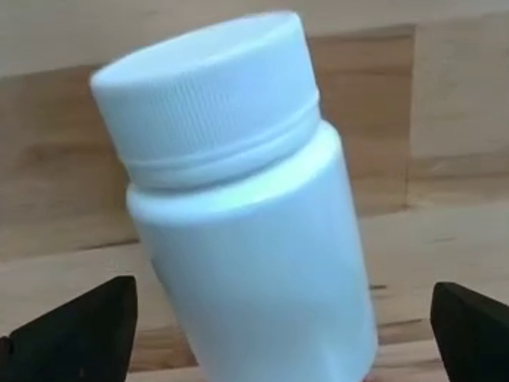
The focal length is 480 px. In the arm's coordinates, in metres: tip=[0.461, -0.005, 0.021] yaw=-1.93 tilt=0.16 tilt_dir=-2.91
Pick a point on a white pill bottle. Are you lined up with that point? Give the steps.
White pill bottle: pixel (252, 248)
Where the gripper would land: (292, 305)
Gap right in the picture ~ -0.012 m
Gap up in the picture ~ 0.029 m
Picture right, in the arm's axes = (cos(yaw), sin(yaw)) = (cos(-1.93), sin(-1.93)) = (-0.352, -0.936)
Picture up, in the arm's axes = (-sin(yaw), cos(yaw)) = (0.936, -0.352)
Move = gap right * picture right + gap up * picture up = -0.012 * (-0.352, -0.936) + 0.029 * (0.936, -0.352) = (0.031, 0.001) m
New position = tip + move = (0.461, -0.005) + (0.031, 0.001) = (0.492, -0.004) m
Length of the move = sqrt(0.031**2 + 0.001**2) = 0.031 m
Lined up (within 0.02 m)? 0.031 >= 0.02, so no
